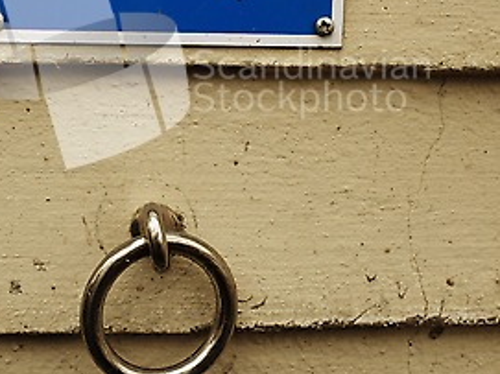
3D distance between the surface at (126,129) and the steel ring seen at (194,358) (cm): 9.7
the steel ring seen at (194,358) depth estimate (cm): 52.6
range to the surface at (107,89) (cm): 55.1
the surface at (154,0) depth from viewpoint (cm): 54.4
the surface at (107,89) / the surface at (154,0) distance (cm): 4.1
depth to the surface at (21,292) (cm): 55.2
